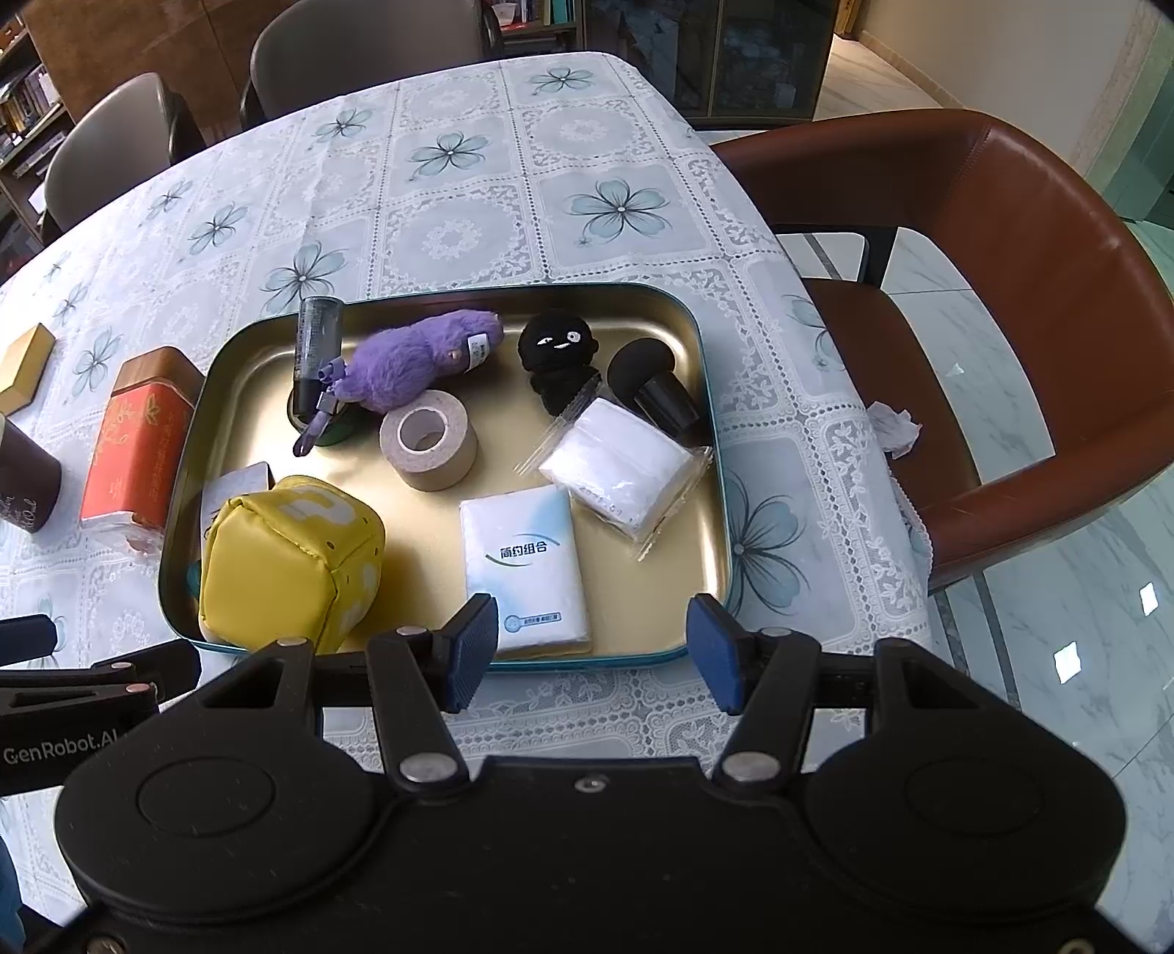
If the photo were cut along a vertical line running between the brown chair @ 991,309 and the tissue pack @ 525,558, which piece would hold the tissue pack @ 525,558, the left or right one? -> left
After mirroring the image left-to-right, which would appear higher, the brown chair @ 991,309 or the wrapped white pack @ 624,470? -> the brown chair
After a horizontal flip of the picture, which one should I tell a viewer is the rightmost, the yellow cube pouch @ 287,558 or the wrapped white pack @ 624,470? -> the yellow cube pouch
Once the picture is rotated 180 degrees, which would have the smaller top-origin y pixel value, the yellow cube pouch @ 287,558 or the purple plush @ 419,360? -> the yellow cube pouch
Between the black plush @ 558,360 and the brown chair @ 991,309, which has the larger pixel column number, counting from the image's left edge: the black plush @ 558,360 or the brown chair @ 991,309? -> the brown chair
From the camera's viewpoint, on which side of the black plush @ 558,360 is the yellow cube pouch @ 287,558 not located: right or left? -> right
